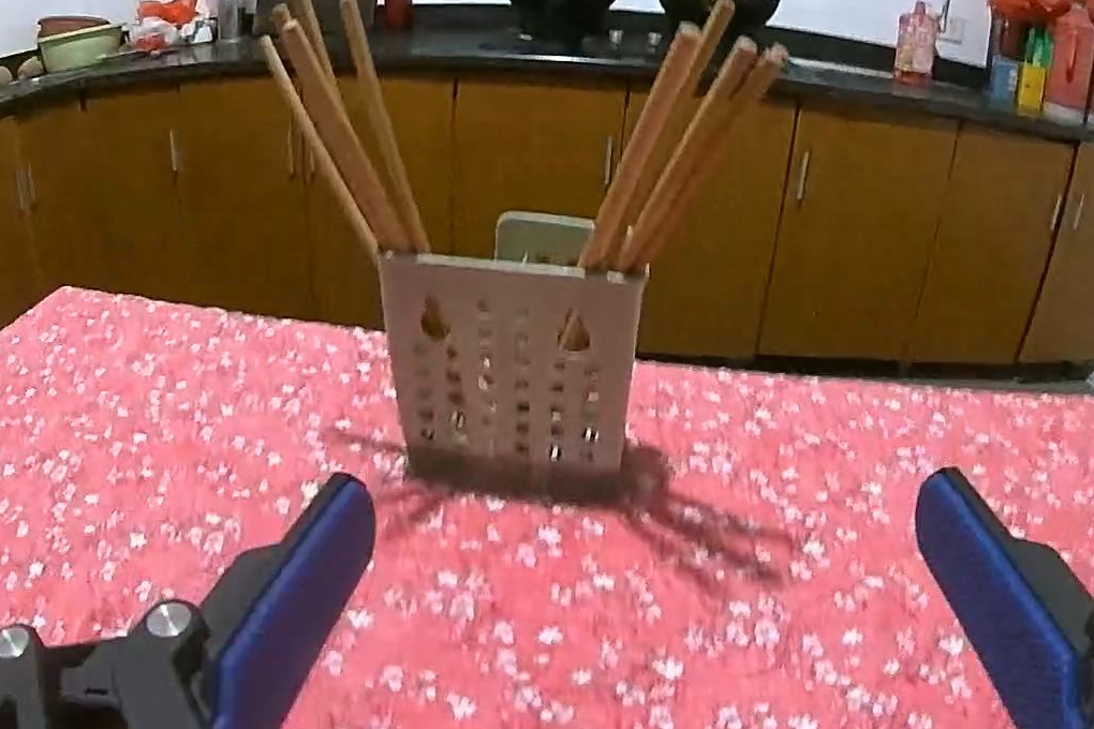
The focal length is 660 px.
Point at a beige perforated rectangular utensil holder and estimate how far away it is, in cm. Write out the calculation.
Location: (486, 378)
Endpoints: (390, 358), (630, 380)
Apparent span = √((630 - 390)² + (380 - 358)²) = 241 px
Actual span ≈ 12.7 cm
Distance from the camera = focal length · actual span / apparent span = 660 · 12.7 / 241 = 34.8 cm
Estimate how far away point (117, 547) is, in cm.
25.5
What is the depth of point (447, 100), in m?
1.354
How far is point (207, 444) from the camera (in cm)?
34.9
